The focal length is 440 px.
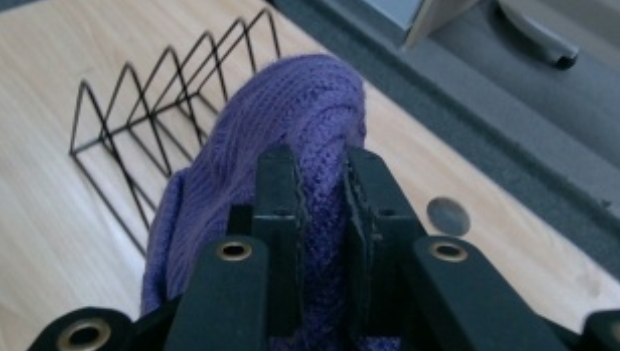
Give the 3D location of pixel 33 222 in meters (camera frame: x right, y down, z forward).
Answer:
(-0.250, 0.043, 0.379)

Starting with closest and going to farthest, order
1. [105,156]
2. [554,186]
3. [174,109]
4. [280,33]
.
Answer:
[105,156] → [174,109] → [280,33] → [554,186]

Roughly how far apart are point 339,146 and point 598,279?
0.490 meters

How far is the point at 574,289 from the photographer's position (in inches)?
18.51

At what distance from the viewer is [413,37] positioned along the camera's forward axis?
157.3 centimetres

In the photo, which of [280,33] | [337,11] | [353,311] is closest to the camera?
[353,311]

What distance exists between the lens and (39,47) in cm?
49.4

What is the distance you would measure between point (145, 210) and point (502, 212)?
1.255ft

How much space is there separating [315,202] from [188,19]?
556 millimetres

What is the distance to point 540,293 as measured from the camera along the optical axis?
0.458m

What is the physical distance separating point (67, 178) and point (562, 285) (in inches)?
19.99

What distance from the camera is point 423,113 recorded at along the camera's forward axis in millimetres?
1424

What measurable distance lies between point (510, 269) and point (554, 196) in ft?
3.326

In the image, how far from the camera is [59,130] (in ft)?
1.436

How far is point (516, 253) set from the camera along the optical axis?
0.479m

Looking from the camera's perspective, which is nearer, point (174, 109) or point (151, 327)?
point (151, 327)

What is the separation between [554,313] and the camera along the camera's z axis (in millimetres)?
449

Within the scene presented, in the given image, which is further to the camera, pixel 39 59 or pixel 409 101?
pixel 409 101

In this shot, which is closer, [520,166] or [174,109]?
[174,109]

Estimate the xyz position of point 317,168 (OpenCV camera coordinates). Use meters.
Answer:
(0.001, -0.002, 0.099)

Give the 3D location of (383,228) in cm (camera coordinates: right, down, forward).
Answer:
(1.3, 0.9, 7.8)

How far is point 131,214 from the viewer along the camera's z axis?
405 mm

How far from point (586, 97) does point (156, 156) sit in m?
1.704
